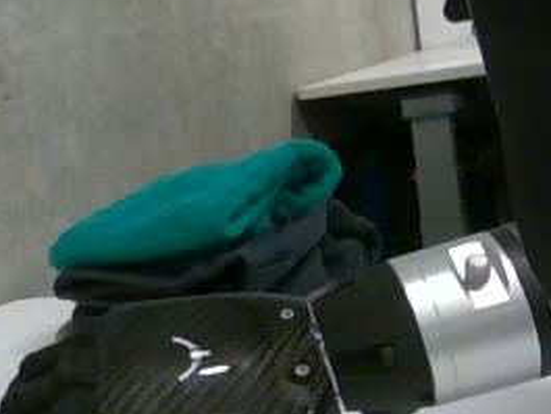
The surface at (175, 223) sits 61.5 centimetres from the camera.
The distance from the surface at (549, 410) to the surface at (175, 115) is 93.8 centimetres.
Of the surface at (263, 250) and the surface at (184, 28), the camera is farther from the surface at (184, 28).
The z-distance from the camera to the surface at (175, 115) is 135.4 centimetres.
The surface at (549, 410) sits 52.1 centimetres from the camera.
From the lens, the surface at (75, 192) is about 110.4 centimetres away.
